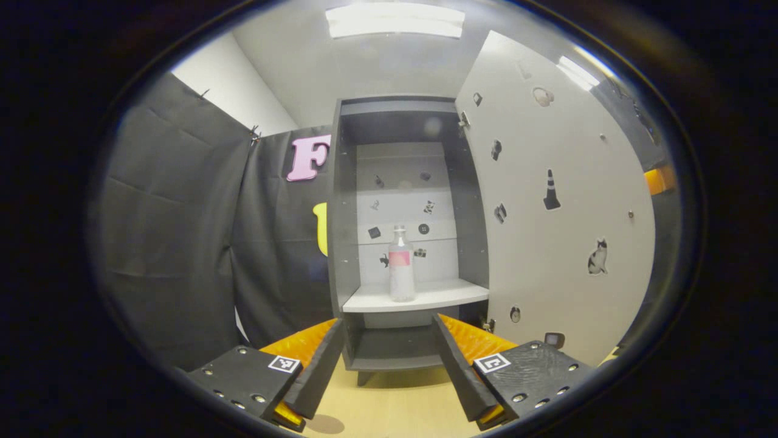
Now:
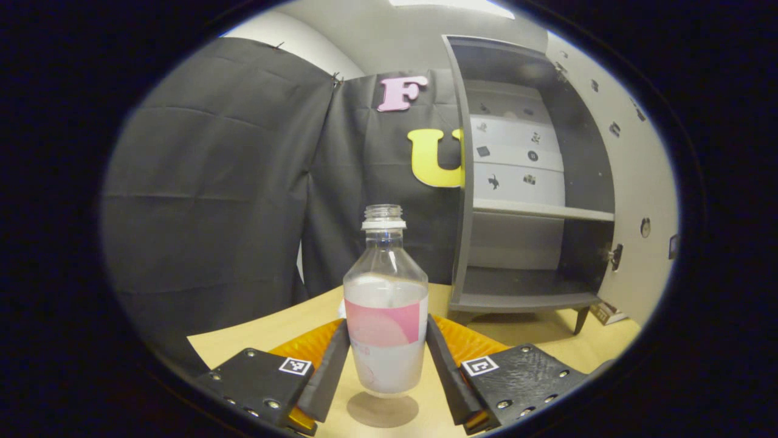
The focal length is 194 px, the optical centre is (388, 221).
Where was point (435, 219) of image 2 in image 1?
hidden
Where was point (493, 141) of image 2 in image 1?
[384, 219]
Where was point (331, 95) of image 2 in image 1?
[247, 157]
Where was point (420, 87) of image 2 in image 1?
[328, 150]
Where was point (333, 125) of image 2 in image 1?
[248, 196]
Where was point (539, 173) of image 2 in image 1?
[430, 244]
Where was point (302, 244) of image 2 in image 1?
[237, 311]
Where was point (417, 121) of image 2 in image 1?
[322, 193]
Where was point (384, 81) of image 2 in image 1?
[295, 142]
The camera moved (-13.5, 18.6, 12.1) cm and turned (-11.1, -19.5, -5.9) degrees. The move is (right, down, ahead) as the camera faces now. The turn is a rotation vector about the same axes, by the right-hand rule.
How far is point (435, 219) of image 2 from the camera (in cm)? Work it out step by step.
Match in image 1: hidden, so can't triangulate
Depth by eye ≈ 78.7 cm
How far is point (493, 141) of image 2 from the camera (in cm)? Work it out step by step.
Match in image 1: (384, 219)
Lens distortion: too large to triangulate
Depth by eye ≈ 55.8 cm
